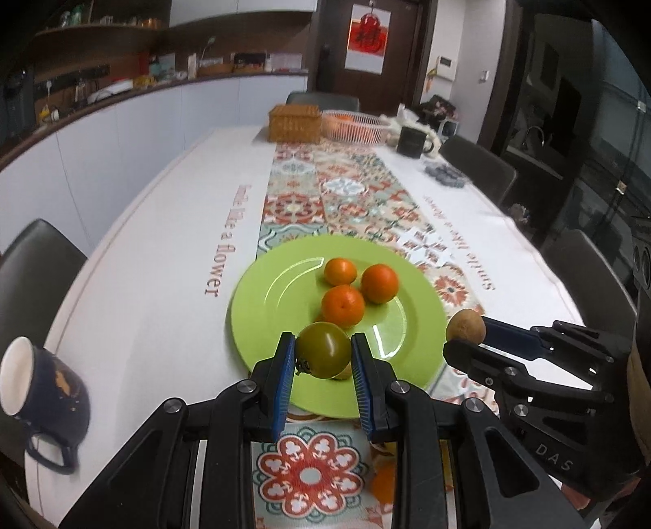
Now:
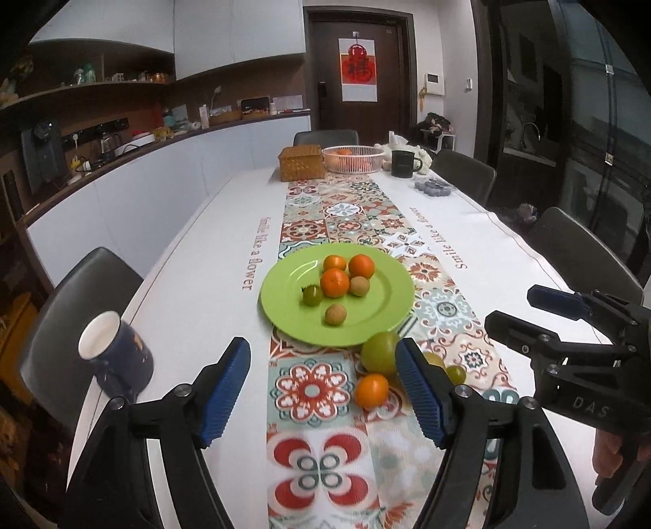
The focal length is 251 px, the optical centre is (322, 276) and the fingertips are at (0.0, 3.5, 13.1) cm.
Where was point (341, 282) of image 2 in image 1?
[354, 307]
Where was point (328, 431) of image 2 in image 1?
[333, 525]
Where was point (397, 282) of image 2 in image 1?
[425, 308]
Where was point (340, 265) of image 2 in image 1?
[349, 275]
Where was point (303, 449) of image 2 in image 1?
out of view
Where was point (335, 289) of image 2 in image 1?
[346, 319]
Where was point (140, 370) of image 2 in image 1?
[73, 421]
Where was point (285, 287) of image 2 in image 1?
[267, 300]
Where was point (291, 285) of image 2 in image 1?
[274, 299]
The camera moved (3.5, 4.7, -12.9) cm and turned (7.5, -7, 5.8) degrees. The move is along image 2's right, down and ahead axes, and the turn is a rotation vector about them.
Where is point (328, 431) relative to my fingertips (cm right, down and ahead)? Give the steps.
Match in image 1: (333, 525)
Lens distortion: too large to triangulate
Depth ≈ 21.7 cm
Right of the camera ≈ 0.5 cm
Down from the camera ≈ 15.5 cm
From the fingertips = (right, down, depth) − fingertips = (0.5, 15.5, 21.7) − (0.0, 3.5, 13.1) = (0.5, 12.0, 8.6) cm
Would the fingertips close on that exact spot? no
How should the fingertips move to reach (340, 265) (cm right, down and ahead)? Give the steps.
Match in image 1: (349, 275)
Lens distortion: small
Corrected for the turn = (349, 275) rotated by (-7.5, 7, -5.8) degrees = (382, 304)
Parallax in x = 382 − 340 = 42 px
Pixels from centre = 382 − 322 = 60 px
Depth = (focal length × move right − pixels from centre × move ahead) ÷ parallax = (251 × 3.5 − 60 × (-12.9)) ÷ 42 = (878.5 − (-774)) ÷ 42 = 1652.5 ÷ 42 = 39.3 cm
Right of the camera = (x − centre x) × depth ÷ focal length = (340 − 322) × 39.3 ÷ 251 = 2.8 cm
Down from the camera = (y − centre y) × depth ÷ focal length = (265 − 276) × 39.3 ÷ 251 = -1.7 cm
From the fingertips = (right, down, depth) − fingertips = (2.8, -1.7, 39.3) − (0.0, 3.5, 13.1) = (2.8, -5.2, 26.2) cm
Would the fingertips close on that exact spot? no
